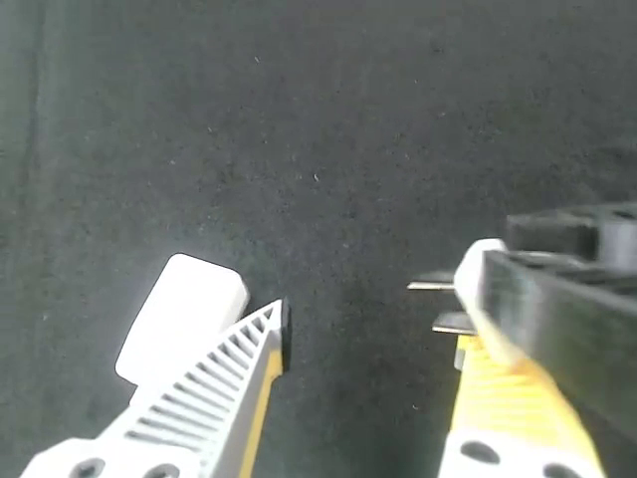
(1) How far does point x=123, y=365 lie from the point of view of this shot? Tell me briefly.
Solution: 17.0 cm, roughly.
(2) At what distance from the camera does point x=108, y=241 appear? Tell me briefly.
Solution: I'd estimate 21.2 cm.
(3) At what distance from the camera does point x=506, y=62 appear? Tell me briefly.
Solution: The camera is 26.7 cm from point x=506, y=62.
